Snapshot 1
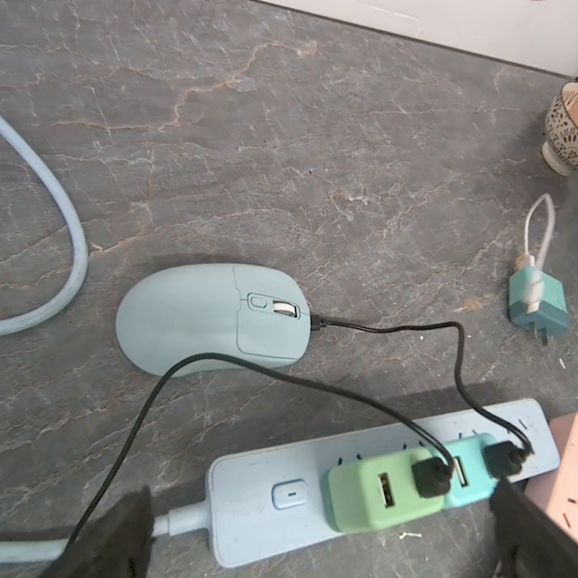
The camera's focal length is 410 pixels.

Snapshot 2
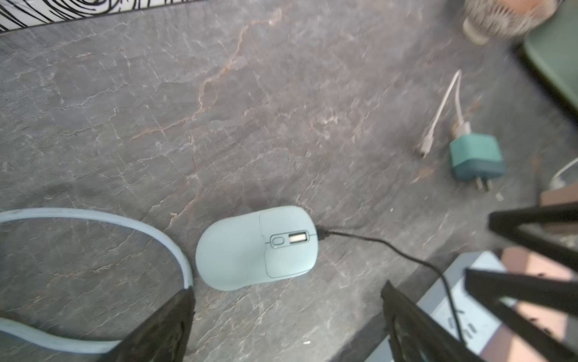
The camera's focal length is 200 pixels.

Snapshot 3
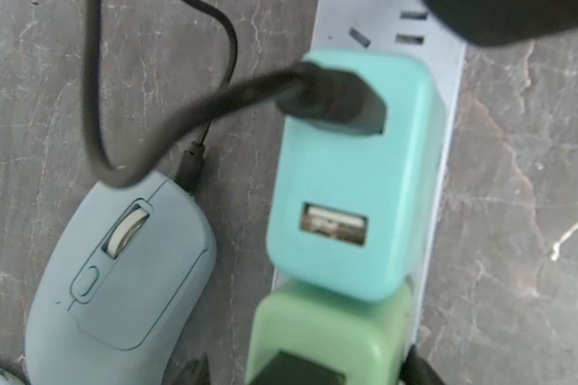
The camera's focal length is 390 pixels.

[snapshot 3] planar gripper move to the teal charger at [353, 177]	right 0.8 centimeters, up 5.4 centimeters
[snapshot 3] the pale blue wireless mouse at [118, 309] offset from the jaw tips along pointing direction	3.7 centimeters
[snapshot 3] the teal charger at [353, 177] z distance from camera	6.8 centimeters
